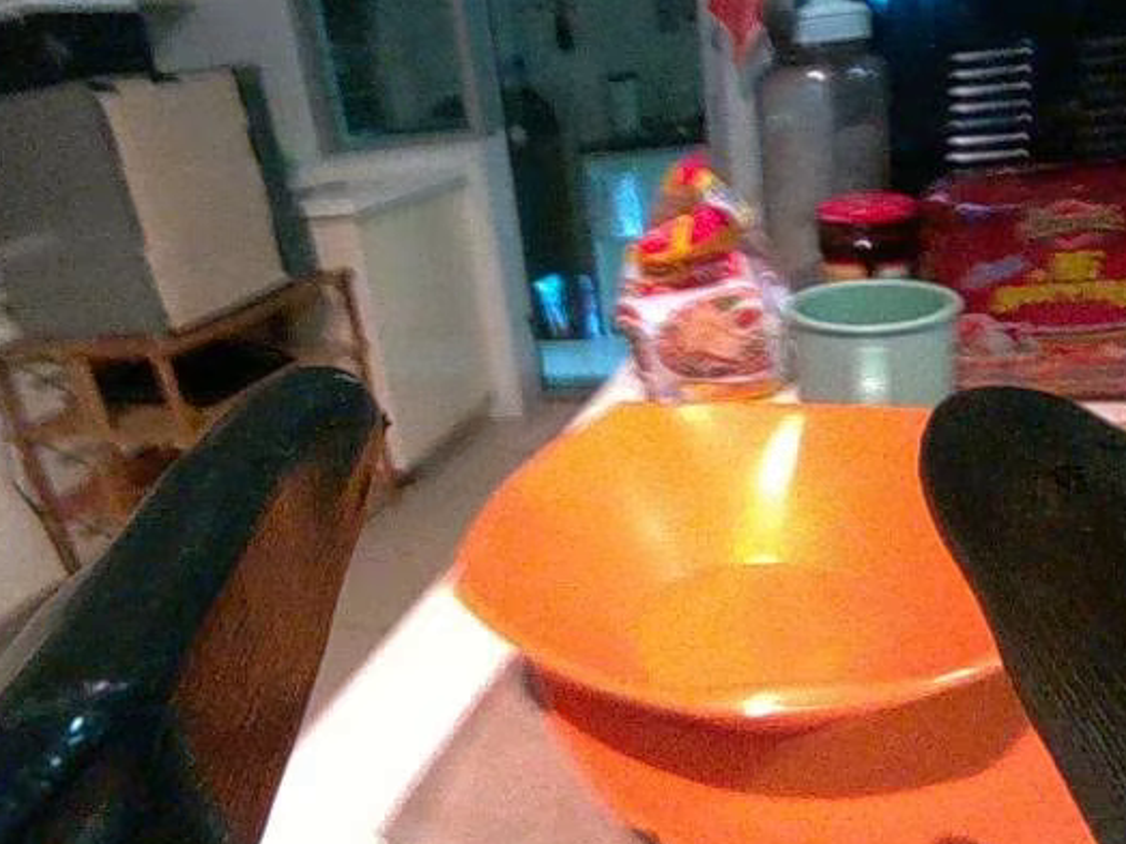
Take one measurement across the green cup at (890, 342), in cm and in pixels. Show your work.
Real size ≈ 7.2 cm
Opposite edges: (794, 342), (953, 342)
Apparent size = 953 - 794 = 159 px
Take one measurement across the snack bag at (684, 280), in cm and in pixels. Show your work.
Real size ≈ 9.0 cm
Opposite edges: (624, 280), (776, 280)
Apparent size = 776 - 624 = 152 px
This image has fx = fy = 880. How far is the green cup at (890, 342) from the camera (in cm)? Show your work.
Depth = focal length * real size / apparent size = 880 * 7.2 / 159 = 39.8 cm
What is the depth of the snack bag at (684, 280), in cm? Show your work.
Depth = focal length * real size / apparent size = 880 * 9.0 / 152 = 52.1 cm
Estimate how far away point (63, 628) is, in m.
0.06
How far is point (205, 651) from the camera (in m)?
0.06
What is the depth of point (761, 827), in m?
0.22
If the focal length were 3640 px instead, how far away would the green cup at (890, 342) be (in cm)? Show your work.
Depth = focal length * real size / apparent size = 3640 * 7.2 / 159 = 164.8 cm
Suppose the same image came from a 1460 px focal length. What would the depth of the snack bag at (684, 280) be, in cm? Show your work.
Depth = focal length * real size / apparent size = 1460 * 9.0 / 152 = 86.4 cm
